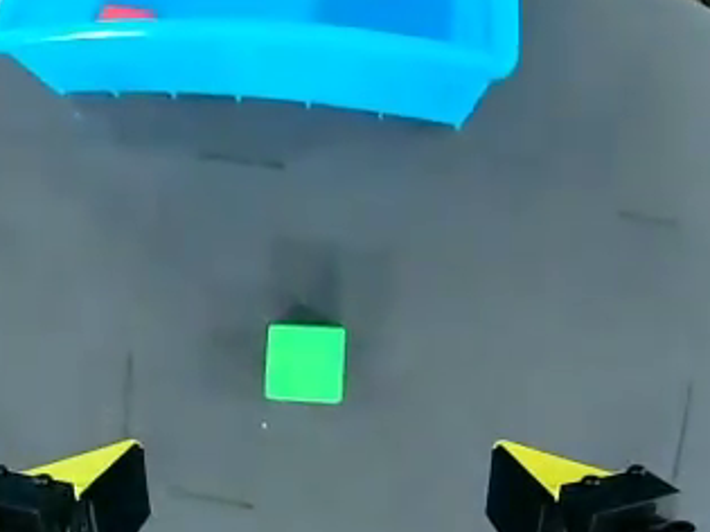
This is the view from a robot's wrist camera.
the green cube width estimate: 2.9 cm
